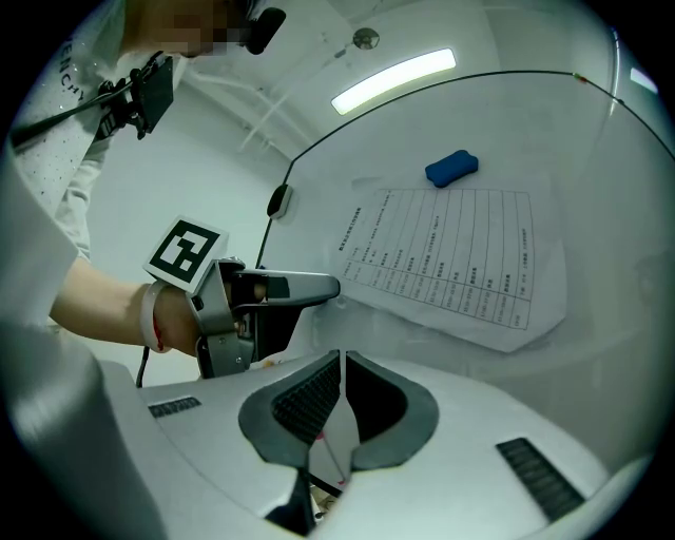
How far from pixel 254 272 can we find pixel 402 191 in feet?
0.734

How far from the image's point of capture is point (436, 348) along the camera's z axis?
0.132 metres

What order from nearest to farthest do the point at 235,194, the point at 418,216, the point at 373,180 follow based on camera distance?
1. the point at 418,216
2. the point at 373,180
3. the point at 235,194

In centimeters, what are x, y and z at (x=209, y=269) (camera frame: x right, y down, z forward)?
(-11.1, -0.1, 11.2)

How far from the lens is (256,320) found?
0.146 m

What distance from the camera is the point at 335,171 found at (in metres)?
0.345

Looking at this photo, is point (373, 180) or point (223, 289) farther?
point (373, 180)

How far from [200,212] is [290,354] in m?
1.739

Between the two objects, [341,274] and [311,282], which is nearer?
[311,282]

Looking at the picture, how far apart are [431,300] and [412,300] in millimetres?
20

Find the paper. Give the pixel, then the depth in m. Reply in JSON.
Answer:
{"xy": [452, 264], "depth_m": 0.147}

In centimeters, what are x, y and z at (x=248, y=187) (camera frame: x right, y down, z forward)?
(-109.3, -99.0, 159.7)

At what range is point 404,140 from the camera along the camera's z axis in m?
0.250

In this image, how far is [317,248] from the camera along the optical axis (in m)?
0.282

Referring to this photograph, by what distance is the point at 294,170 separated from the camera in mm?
527

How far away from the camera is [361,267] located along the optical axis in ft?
0.703

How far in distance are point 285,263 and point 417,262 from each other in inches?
10.38

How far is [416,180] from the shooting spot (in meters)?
0.206
